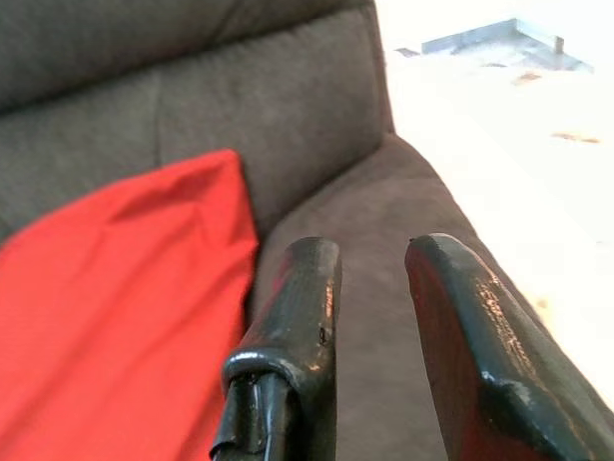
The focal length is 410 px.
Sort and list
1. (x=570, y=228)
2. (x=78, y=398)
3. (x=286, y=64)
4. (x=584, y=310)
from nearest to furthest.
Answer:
(x=78, y=398)
(x=286, y=64)
(x=584, y=310)
(x=570, y=228)

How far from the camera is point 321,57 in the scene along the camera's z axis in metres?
0.477

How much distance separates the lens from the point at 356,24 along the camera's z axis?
0.492 meters

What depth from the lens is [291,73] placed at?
0.475 m

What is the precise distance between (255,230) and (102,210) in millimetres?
201

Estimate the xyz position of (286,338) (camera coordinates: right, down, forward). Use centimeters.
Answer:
(-0.3, 1.6, 6.1)

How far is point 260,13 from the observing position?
18.23 inches

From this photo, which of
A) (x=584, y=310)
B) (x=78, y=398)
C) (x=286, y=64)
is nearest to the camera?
(x=78, y=398)

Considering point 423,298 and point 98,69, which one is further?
point 98,69

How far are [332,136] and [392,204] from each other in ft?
0.468

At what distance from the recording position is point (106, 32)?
1.511 feet

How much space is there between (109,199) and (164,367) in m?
0.264

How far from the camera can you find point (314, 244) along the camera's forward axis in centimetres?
9.0

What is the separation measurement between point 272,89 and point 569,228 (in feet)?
3.292

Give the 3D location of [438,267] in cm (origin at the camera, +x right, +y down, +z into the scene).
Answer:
(2.6, 0.7, 7.9)

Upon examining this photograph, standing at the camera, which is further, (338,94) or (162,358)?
(338,94)

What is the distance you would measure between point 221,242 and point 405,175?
24.4 cm

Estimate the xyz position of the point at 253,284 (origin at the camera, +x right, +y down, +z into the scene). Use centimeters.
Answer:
(-6.4, 6.3, 47.2)

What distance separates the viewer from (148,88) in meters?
0.487

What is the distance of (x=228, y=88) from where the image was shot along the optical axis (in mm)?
477

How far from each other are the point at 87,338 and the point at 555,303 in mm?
967

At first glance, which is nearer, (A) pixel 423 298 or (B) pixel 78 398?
(A) pixel 423 298

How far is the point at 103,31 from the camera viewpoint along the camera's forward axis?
0.460m
